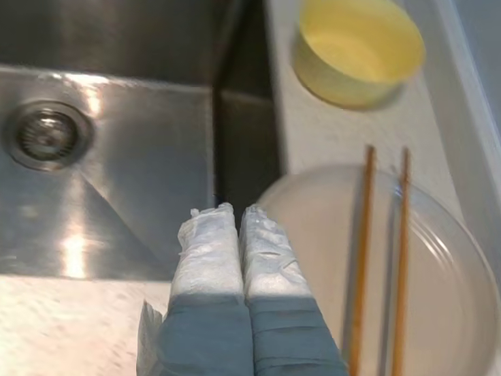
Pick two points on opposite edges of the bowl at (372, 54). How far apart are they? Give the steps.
Physical span ≈ 12.9 cm
Endpoints: (293, 54), (425, 54)
Apparent span = 425 - 293 = 132 px
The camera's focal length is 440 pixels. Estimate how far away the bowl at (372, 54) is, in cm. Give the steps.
Depth = focal length × physical span / apparent span = 440 × 12.9 / 132 = 43.0 cm
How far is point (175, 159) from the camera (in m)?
0.62
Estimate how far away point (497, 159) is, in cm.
38.3
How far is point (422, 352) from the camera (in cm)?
32.1
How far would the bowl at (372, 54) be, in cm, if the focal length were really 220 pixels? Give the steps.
Depth = focal length × physical span / apparent span = 220 × 12.9 / 132 = 21.5 cm
